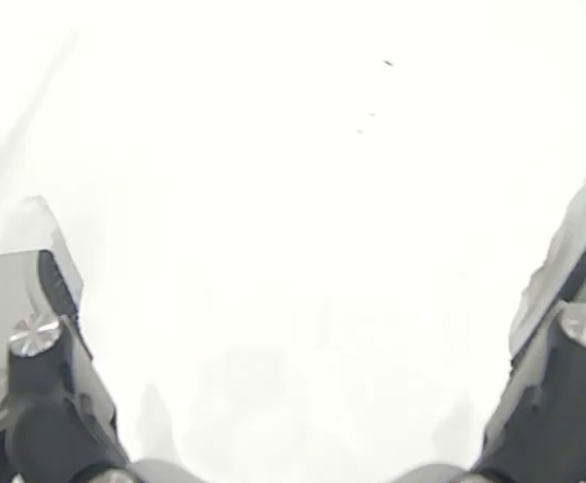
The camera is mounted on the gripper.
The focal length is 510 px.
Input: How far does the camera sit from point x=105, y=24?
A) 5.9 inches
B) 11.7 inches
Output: B
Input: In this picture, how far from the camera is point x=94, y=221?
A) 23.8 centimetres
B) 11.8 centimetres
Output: A
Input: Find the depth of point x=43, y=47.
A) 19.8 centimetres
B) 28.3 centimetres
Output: B
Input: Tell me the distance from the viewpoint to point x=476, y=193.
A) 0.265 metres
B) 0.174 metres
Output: A
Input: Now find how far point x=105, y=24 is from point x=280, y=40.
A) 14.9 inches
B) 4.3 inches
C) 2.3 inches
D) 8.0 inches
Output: B
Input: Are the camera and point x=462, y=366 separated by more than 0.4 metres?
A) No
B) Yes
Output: A
